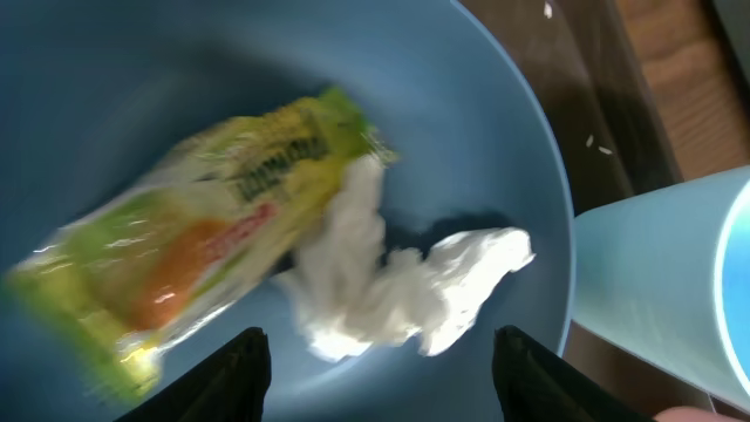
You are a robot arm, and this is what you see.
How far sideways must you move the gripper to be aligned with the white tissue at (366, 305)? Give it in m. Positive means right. -0.003
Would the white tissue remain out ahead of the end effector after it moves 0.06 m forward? no
